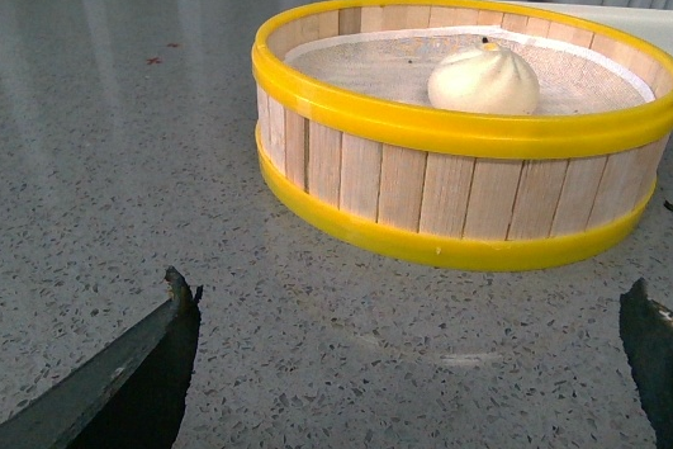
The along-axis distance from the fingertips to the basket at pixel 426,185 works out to 93 millimeters.
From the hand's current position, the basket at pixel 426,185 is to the right.
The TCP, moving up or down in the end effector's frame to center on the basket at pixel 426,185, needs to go 22 millimeters down.
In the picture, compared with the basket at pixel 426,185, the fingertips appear lower.
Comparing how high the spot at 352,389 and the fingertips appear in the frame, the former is lower.
